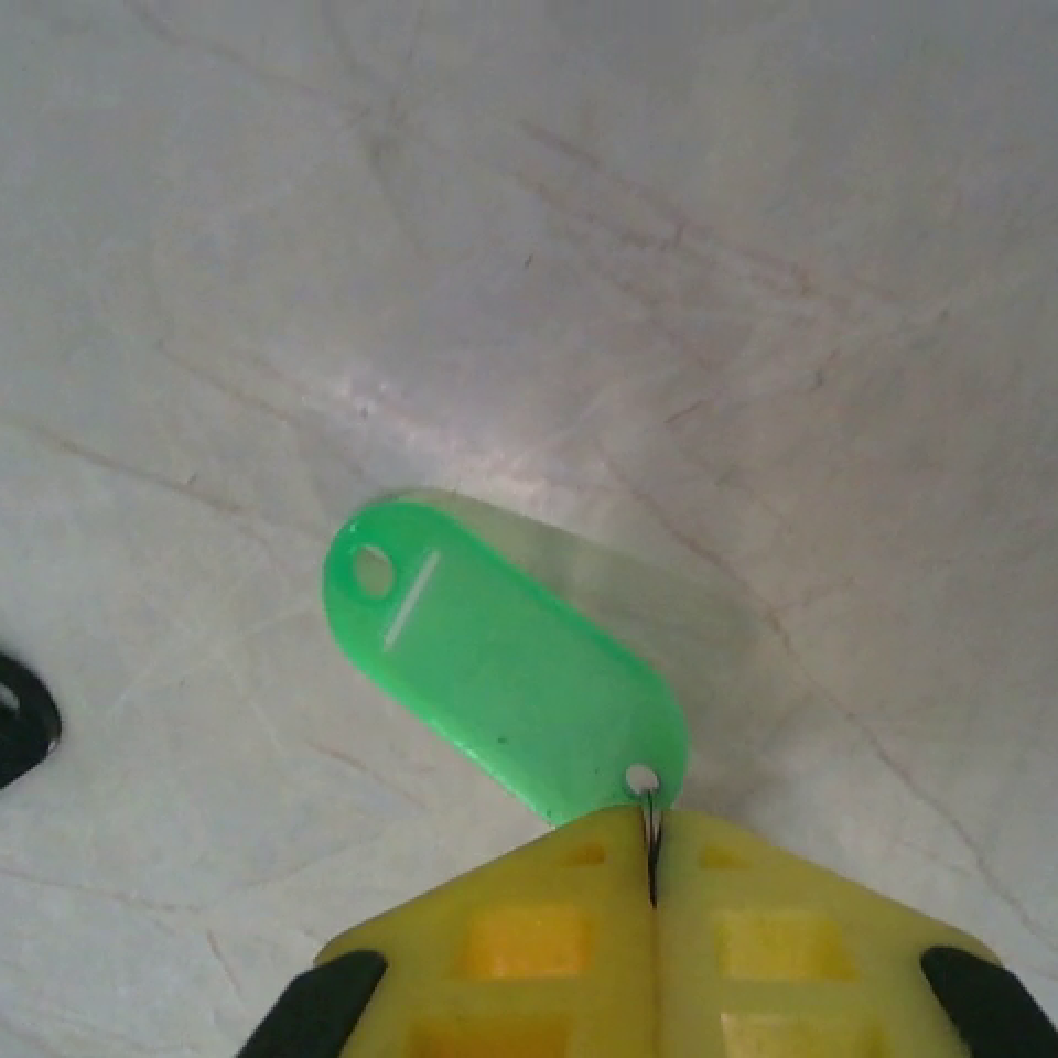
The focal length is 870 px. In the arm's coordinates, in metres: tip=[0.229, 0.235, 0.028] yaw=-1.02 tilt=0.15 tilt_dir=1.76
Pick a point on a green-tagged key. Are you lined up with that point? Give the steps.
Green-tagged key: at (494, 660)
Where the gripper would land: (668, 769)
Error right in the image ≈ -0.021 m
Error up in the image ≈ 0.014 m
Image right, in the arm's axes = (cos(yaw), sin(yaw)) = (cos(-1.02), sin(-1.02)) = (0.523, -0.852)
Image up, in the arm's axes = (-sin(yaw), cos(yaw)) = (0.852, 0.523)
Move = error right * image right + error up * image up = -0.021 * (0.523, -0.852) + 0.014 * (0.852, 0.523) = (0.001, 0.025) m
Target = tip + move = (0.229, 0.235) + (0.001, 0.025) = (0.230, 0.260) m
Distance to move = sqrt(0.001^2 + 0.025^2) = 0.025 m
Lined up (within 0.02 m)? 0.025 >= 0.02, so no
